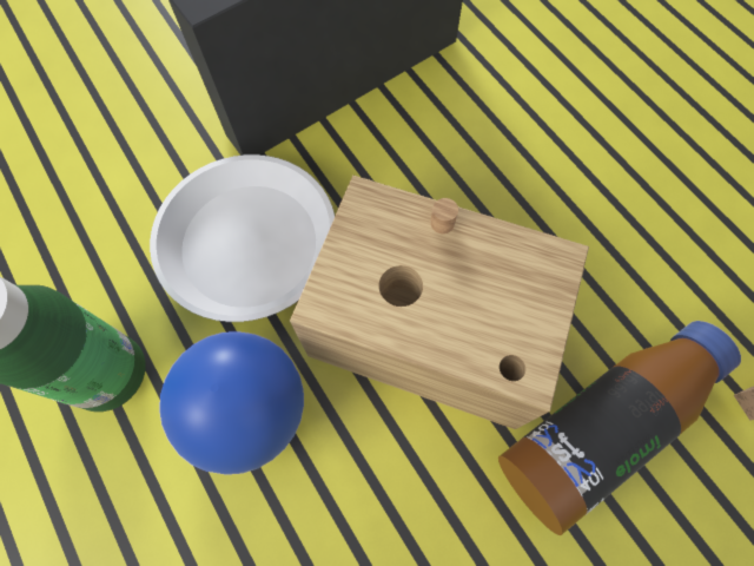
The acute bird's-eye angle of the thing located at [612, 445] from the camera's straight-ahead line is 56 degrees.
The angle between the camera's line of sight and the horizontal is 68 degrees.
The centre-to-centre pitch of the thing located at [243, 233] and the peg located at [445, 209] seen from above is 11.0 cm.
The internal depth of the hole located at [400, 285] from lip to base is 2.9 cm.
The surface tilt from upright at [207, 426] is 63 degrees.
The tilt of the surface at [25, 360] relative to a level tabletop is 68 degrees.
